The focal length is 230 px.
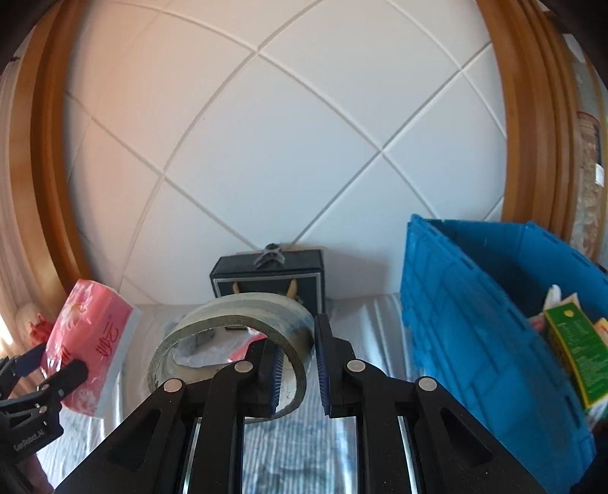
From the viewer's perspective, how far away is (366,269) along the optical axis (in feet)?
2.130

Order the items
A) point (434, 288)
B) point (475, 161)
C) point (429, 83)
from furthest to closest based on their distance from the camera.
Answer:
1. point (475, 161)
2. point (429, 83)
3. point (434, 288)

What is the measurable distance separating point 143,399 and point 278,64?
0.835 meters

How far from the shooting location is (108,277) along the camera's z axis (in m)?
0.661

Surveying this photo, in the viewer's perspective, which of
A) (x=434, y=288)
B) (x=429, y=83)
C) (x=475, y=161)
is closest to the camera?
(x=434, y=288)

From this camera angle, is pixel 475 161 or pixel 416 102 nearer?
pixel 416 102

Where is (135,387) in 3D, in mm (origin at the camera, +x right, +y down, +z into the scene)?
(-389, 305, 392)

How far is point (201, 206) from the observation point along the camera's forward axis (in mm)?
570

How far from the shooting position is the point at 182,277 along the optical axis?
0.657 meters

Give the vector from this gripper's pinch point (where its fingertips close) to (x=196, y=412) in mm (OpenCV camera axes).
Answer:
(-36, 16, -68)

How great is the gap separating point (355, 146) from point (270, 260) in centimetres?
34.5

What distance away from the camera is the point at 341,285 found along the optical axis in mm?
671

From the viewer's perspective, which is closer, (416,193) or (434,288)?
(434,288)

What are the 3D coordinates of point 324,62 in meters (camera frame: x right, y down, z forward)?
(0.058, -0.471, 0.417)

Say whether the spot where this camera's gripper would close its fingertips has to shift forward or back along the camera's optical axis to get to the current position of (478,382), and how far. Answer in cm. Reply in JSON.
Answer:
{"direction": "forward", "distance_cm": 4.6}

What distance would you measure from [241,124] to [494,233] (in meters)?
0.660

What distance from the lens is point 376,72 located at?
0.424 metres

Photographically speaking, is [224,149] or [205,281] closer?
[224,149]

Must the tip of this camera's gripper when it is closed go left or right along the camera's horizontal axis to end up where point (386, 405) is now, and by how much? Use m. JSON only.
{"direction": "right", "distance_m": 0.025}

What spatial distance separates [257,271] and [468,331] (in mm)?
427

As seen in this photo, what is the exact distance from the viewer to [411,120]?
18.71 inches

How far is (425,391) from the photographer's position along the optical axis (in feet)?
0.199

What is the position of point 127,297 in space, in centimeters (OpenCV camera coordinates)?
(-64.6, 14.6, 69.5)

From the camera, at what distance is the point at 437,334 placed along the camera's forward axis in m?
0.299

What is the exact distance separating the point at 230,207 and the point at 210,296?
28.9 cm

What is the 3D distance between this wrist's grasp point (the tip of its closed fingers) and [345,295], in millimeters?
576

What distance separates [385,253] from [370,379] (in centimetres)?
60.1
